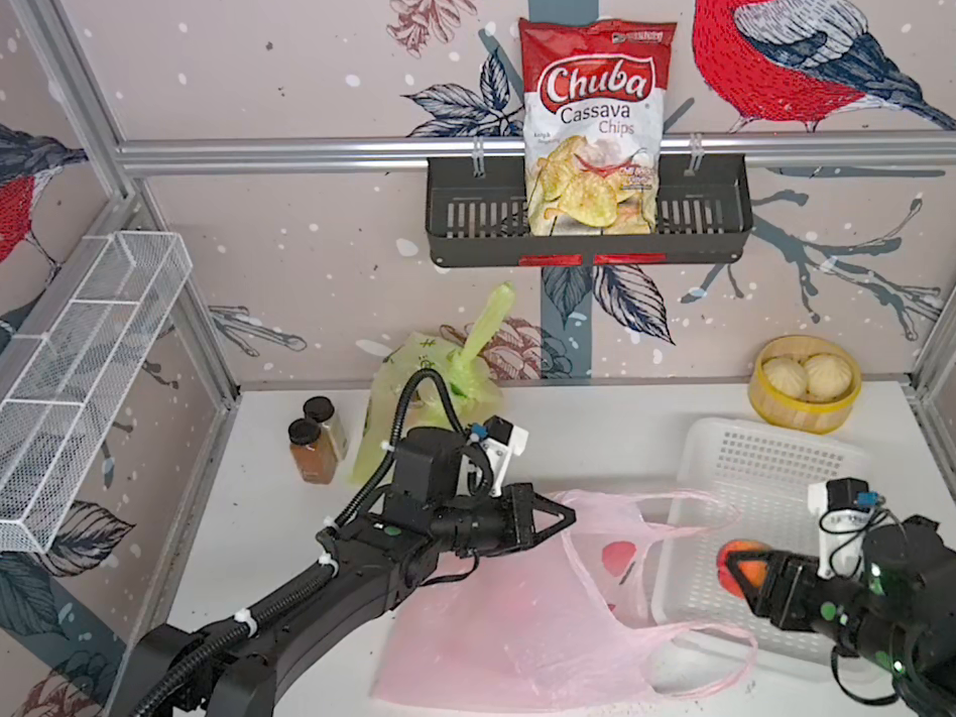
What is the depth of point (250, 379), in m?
1.267
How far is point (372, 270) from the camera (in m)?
1.126
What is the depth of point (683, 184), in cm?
94.9
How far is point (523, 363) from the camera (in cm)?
125.8
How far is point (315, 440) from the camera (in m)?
1.050
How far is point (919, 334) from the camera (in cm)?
123.2
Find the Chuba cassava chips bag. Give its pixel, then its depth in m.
(592, 161), 0.868 m
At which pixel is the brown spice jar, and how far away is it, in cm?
(314, 455), 105.8 cm
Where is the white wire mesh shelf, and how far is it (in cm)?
(135, 276), 94.2 cm
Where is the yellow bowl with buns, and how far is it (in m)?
(800, 383), 1.154 m
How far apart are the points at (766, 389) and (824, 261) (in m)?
0.217
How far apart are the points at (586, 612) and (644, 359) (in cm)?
56.8
